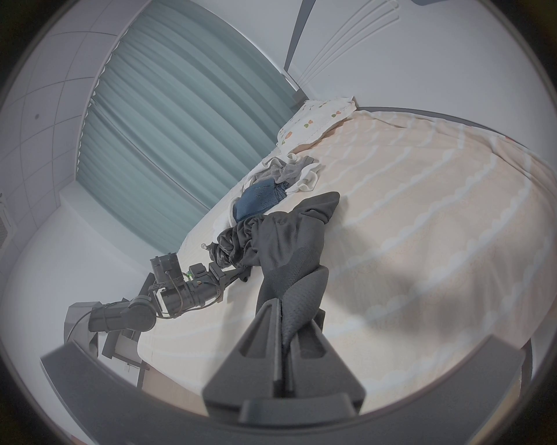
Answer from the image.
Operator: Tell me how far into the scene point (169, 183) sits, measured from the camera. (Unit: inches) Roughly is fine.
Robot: 65 in
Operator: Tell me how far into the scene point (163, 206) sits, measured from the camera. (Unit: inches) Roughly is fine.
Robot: 73 in
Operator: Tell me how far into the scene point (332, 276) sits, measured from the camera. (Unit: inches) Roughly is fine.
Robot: 8 in
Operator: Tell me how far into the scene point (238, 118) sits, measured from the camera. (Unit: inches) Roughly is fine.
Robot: 51 in
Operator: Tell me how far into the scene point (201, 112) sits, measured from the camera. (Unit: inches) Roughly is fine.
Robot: 48 in
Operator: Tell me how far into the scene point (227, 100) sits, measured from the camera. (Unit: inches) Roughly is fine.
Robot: 46 in
